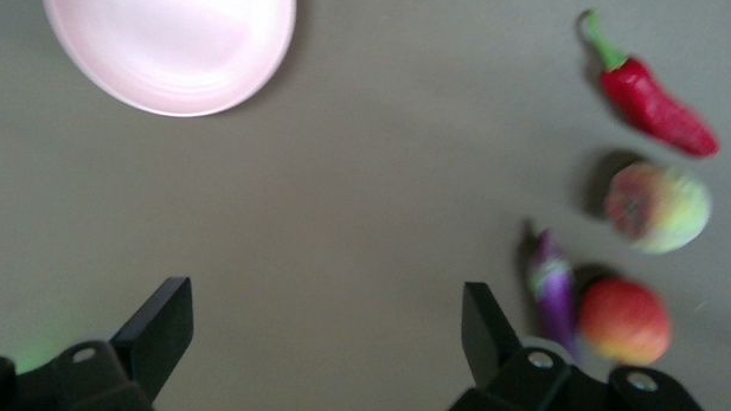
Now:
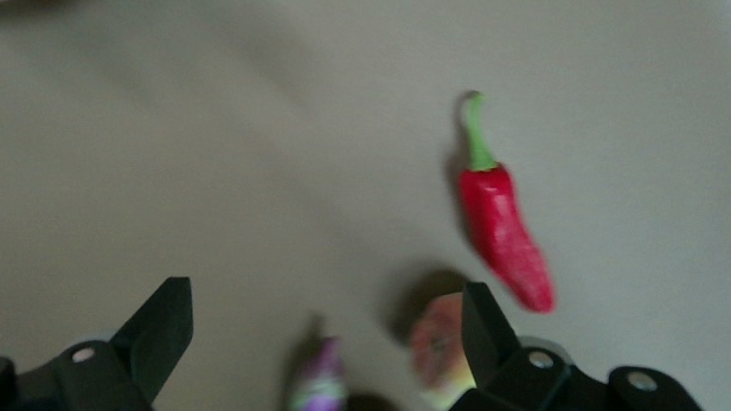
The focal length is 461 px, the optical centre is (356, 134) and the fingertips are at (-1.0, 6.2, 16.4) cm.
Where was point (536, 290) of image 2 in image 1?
[697, 140]
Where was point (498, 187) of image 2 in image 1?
[635, 75]
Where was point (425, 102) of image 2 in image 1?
[552, 35]
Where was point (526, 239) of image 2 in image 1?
[673, 105]
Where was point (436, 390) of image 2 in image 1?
[643, 238]
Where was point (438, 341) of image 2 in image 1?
[630, 204]
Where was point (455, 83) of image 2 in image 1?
[570, 11]
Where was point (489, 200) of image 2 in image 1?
[631, 87]
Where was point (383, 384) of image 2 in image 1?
[597, 251]
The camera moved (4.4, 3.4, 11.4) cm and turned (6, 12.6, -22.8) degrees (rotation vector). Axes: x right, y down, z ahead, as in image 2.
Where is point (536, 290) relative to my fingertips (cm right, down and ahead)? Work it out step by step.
In image 1: (697, 140)
Lens distortion: small
Without the rotation = (697, 140) rotated by (-6, -12.6, 22.8) degrees = (533, 284)
Parallax in y = 284 - 290 = -6 px, too small to triangulate
Depth ≈ 33.7 cm
Right of the camera ≈ 13.2 cm
Down from the camera ≈ 11.6 cm
Offset = (right, down, depth) - fingertips = (13.2, 11.6, 33.7) - (-1.0, 6.2, 16.4) = (14.2, 5.4, 17.3) cm
If I closed now, would that point be between the fingertips? no
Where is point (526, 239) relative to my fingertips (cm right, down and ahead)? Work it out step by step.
In image 1: (673, 105)
Lens distortion: small
Without the rotation = (673, 105) rotated by (-6, -12.6, 22.8) degrees = (526, 247)
Parallax in y = 247 - 239 = 8 px, too small to triangulate
Depth ≈ 32.5 cm
Right of the camera ≈ 12.1 cm
Down from the camera ≈ 7.5 cm
Offset = (right, down, depth) - fingertips = (12.1, 7.5, 32.5) - (-1.0, 6.2, 16.4) = (13.1, 1.3, 16.1) cm
If I closed now, would that point be between the fingertips? no
